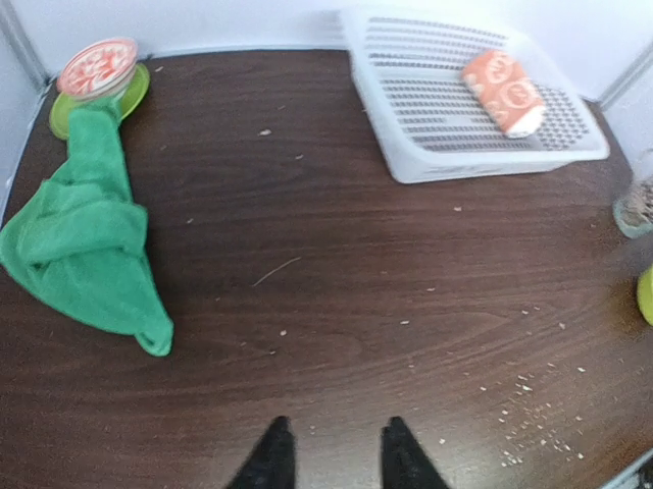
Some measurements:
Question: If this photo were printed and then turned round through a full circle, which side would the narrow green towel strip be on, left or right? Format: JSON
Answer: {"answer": "left"}

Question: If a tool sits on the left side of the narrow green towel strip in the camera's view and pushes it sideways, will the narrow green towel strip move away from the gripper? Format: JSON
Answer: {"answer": "no"}

